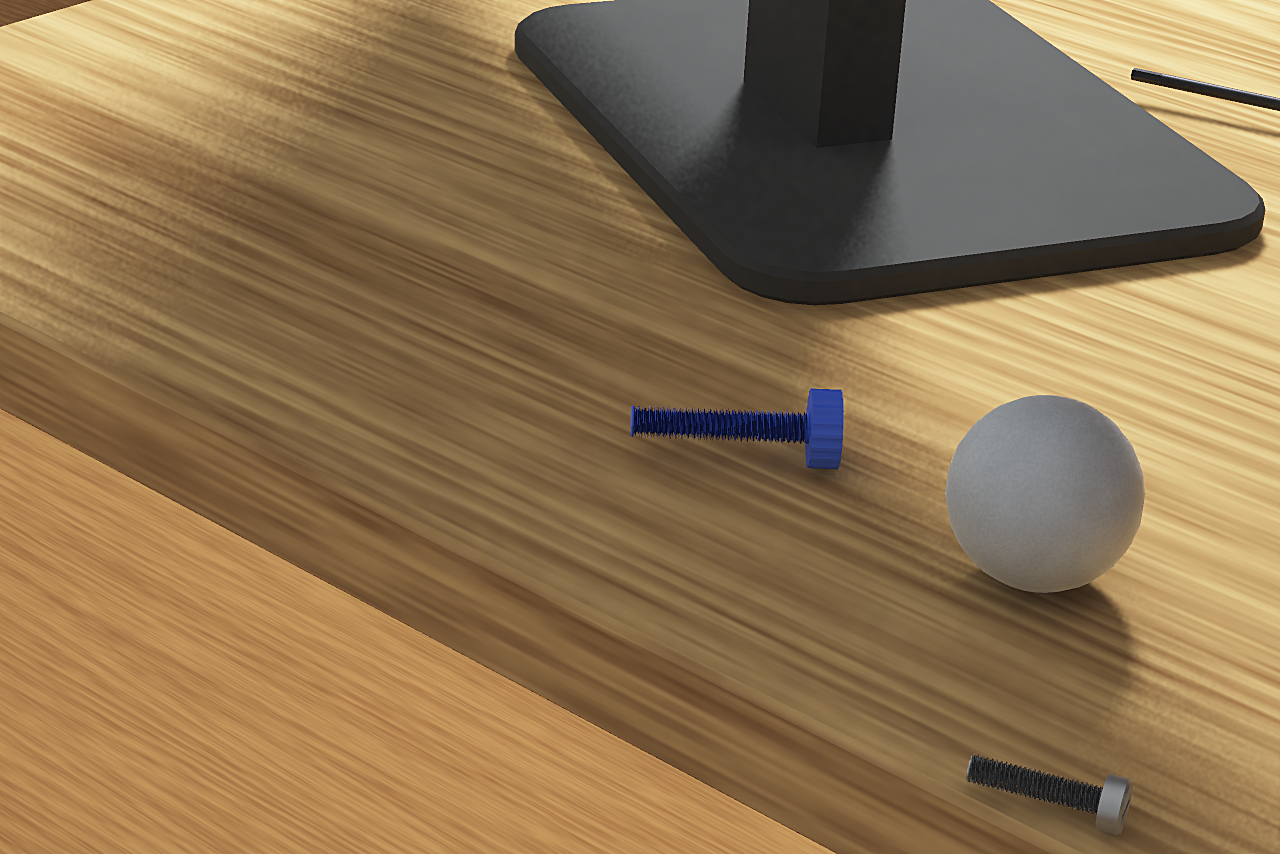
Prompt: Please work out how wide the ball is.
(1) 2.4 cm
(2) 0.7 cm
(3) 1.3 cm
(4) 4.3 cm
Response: (4)

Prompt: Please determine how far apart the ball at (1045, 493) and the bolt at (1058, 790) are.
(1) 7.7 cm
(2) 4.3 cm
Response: (1)

